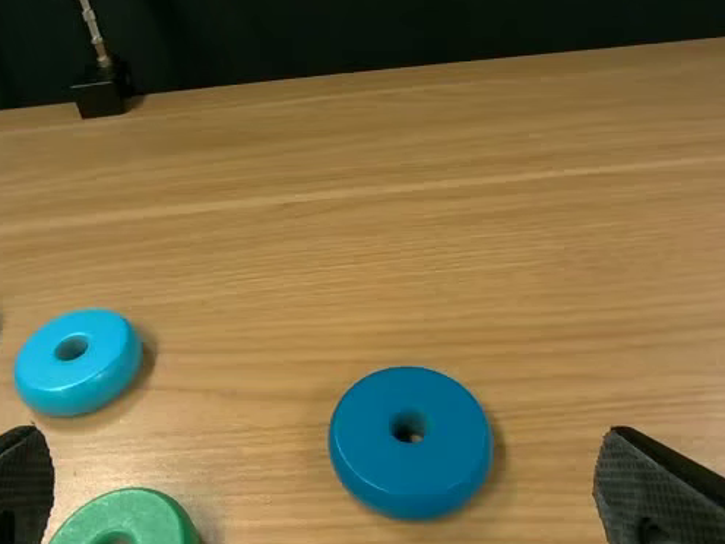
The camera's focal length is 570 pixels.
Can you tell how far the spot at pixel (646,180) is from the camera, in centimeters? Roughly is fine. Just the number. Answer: 40
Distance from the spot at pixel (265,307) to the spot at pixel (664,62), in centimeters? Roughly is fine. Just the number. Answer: 47
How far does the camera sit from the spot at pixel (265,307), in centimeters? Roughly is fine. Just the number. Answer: 33
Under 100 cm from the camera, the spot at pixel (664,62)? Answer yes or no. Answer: Yes
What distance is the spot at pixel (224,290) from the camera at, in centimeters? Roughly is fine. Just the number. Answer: 34
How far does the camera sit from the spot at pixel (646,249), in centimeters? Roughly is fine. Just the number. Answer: 35
